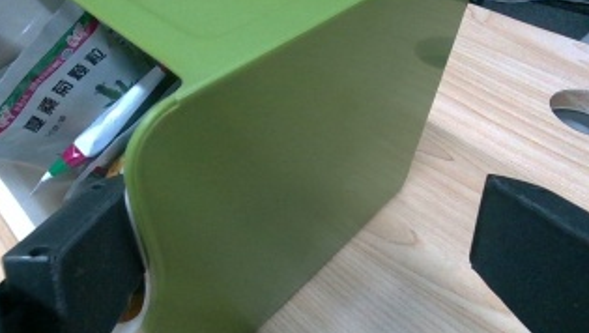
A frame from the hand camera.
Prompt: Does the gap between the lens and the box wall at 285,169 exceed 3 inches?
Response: Yes

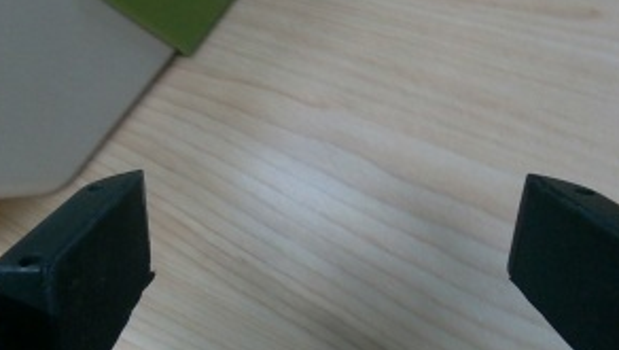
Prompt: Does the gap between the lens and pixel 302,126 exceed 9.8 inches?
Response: No

